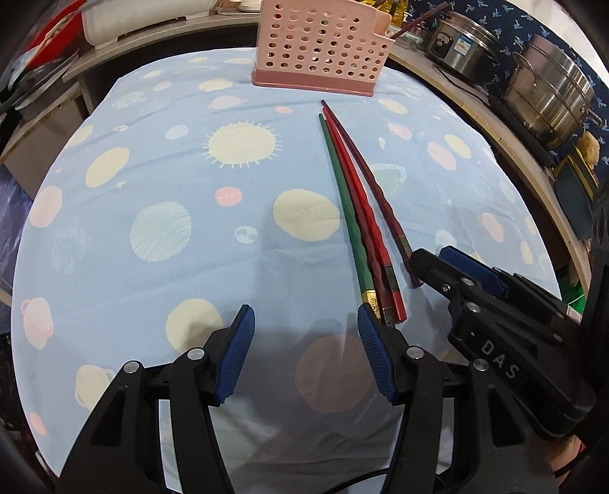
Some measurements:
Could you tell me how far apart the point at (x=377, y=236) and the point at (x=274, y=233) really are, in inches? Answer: 2.8
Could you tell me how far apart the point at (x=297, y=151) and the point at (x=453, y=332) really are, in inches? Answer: 7.2
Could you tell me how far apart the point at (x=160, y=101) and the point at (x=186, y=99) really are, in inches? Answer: 1.6
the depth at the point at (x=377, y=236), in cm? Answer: 16.2
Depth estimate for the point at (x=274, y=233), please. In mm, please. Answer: 153
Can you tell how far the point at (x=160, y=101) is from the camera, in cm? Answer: 21.2
